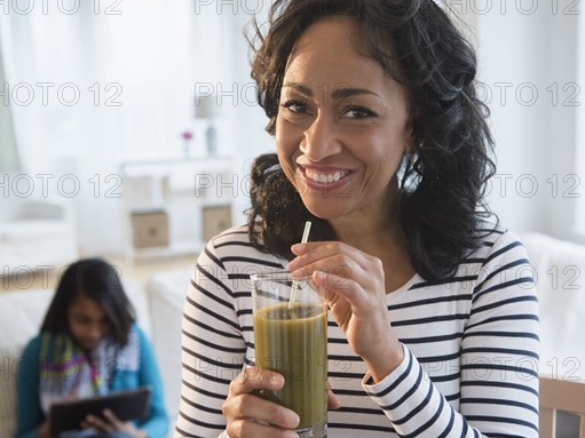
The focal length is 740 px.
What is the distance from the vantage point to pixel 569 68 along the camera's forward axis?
327cm

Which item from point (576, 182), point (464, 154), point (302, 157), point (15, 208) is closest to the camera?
point (302, 157)

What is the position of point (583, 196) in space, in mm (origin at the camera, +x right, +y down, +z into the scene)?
(1319, -104, 3311)

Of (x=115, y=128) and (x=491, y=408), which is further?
(x=115, y=128)

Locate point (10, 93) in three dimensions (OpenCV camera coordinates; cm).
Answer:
(-259, -116, 681)

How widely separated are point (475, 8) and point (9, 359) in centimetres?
226

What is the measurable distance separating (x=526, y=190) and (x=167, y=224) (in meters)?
3.78

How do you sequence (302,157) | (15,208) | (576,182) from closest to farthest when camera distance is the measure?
(302,157), (576,182), (15,208)

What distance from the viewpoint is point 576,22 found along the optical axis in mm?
3199

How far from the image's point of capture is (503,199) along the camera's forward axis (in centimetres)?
344

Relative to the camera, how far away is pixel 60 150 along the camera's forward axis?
7074 mm

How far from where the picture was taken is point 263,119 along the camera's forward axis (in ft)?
22.2

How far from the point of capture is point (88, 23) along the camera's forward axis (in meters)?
6.87

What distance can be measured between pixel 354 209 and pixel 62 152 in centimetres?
638

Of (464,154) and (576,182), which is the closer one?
(464,154)

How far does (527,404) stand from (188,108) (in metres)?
6.43

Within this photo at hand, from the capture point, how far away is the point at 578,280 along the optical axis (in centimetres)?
277

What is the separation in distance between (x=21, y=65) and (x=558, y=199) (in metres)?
5.20

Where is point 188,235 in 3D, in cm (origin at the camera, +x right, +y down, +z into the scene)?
(-104, 16, 738)

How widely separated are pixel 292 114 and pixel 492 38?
237 centimetres

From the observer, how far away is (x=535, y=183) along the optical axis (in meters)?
3.46

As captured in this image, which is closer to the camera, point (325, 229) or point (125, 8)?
point (325, 229)

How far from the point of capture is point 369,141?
3.63ft
